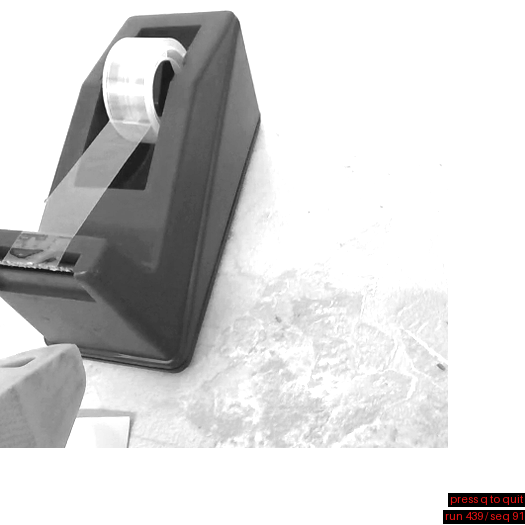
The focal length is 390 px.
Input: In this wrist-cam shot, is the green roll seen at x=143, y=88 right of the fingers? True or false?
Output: False
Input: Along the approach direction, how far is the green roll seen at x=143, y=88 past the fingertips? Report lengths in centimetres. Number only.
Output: 7.9
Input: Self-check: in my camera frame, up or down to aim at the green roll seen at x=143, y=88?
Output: up
